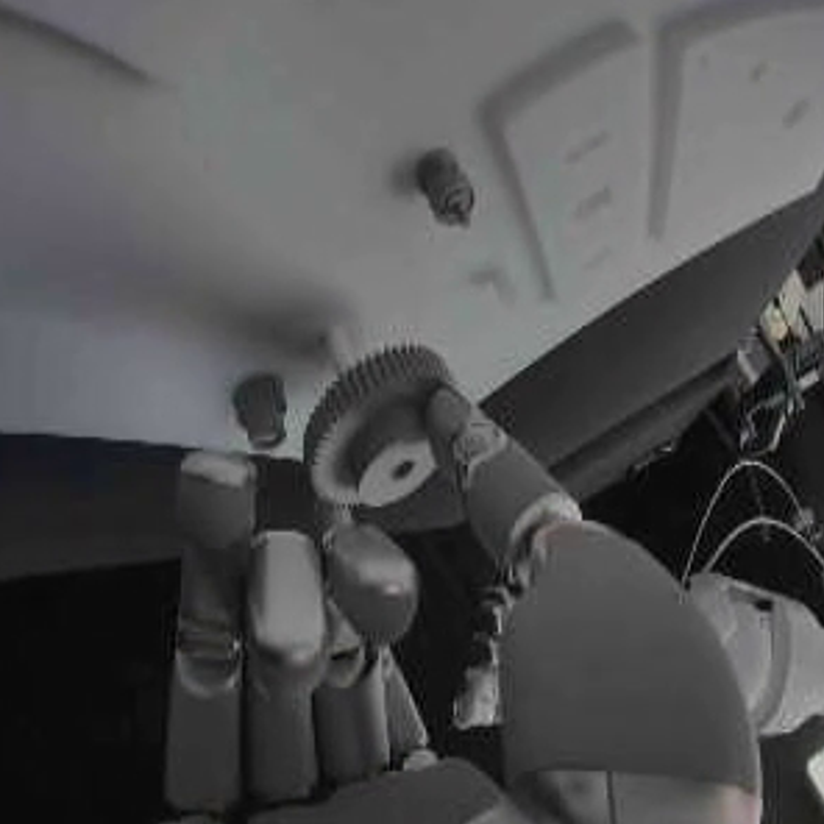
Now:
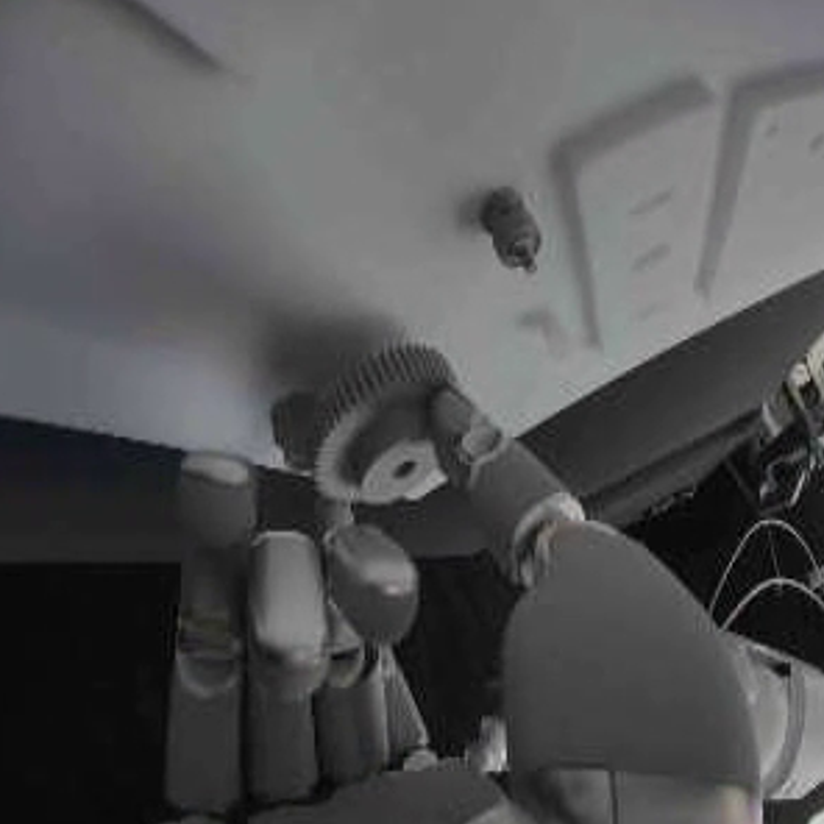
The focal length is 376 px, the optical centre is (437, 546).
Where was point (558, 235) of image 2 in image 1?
[495, 188]
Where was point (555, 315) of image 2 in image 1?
[504, 270]
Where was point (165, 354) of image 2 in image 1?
[126, 348]
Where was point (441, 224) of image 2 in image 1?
[376, 191]
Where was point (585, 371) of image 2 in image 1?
[544, 324]
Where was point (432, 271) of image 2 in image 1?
[374, 238]
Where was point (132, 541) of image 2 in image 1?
[112, 539]
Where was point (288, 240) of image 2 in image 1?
[231, 225]
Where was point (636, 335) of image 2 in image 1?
[591, 284]
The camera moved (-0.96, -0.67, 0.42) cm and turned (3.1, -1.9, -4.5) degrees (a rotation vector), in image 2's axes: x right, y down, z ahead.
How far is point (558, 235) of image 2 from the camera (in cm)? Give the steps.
Match in image 1: (495, 188)
Lens distortion: too large to triangulate
Depth ~ 10.8 cm
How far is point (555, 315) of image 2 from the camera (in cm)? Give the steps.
Match in image 1: (504, 270)
Lens distortion: too large to triangulate
Depth ~ 15.1 cm
